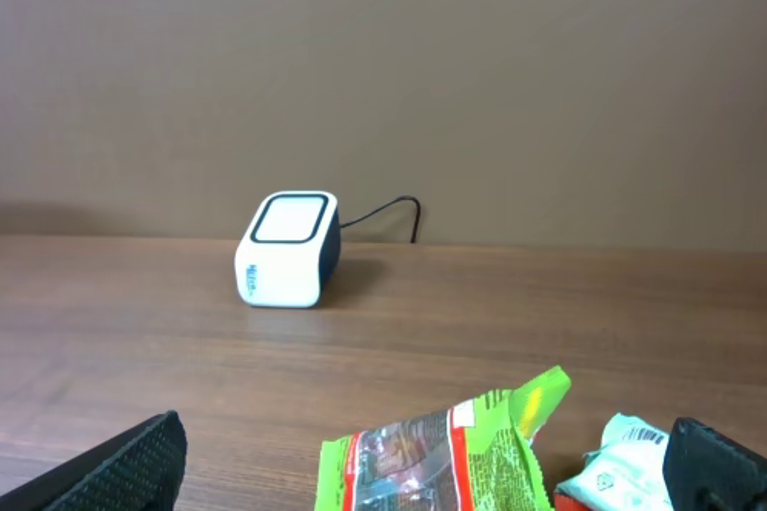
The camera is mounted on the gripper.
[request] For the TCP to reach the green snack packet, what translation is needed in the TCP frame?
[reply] right by 0 inches, then down by 7 inches, then forward by 6 inches
